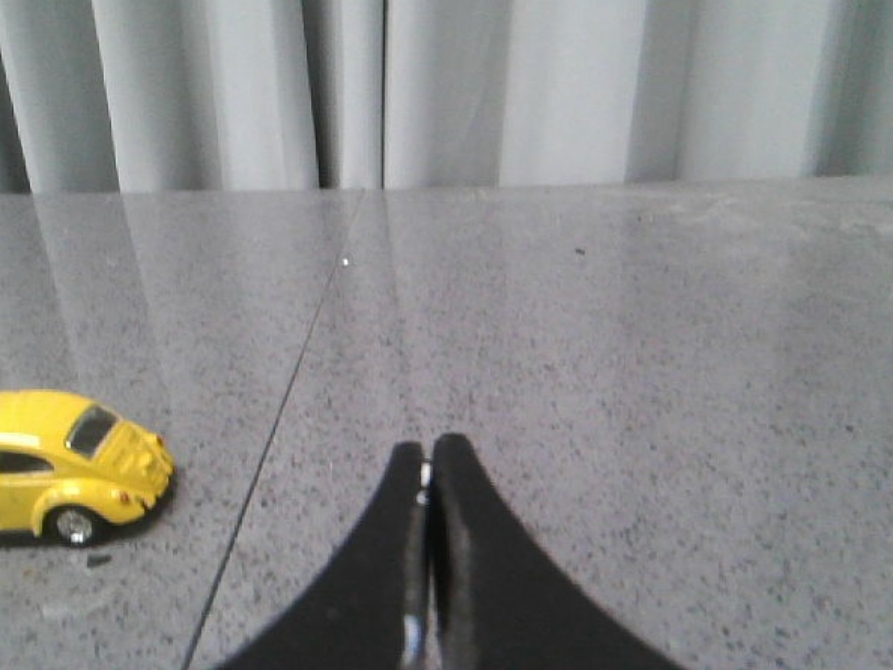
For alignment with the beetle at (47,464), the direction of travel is left.
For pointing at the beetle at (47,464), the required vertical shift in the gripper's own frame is down.
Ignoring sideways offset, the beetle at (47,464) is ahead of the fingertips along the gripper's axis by 10.9 cm.
